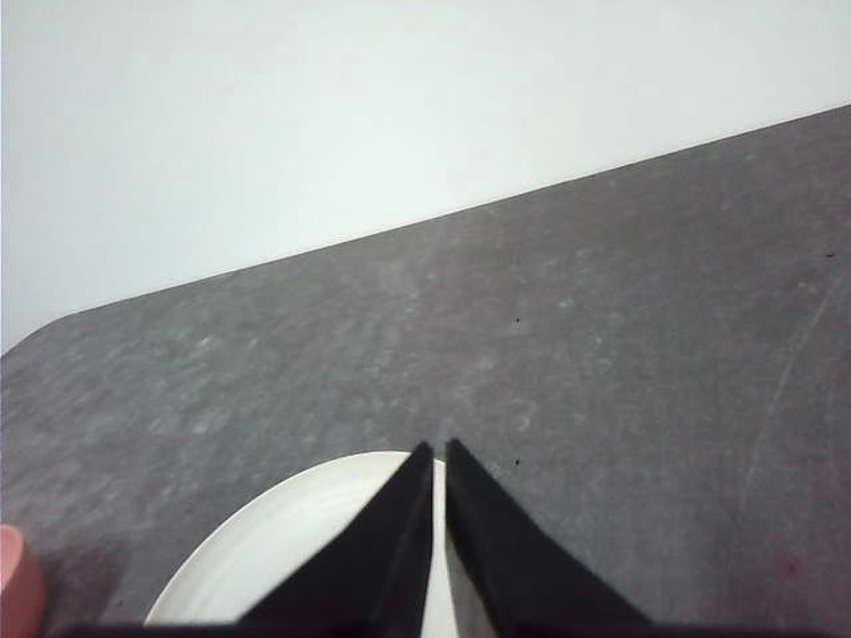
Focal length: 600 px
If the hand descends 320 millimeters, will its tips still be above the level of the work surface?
no

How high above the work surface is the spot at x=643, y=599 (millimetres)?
0 millimeters

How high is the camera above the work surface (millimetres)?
258 millimeters

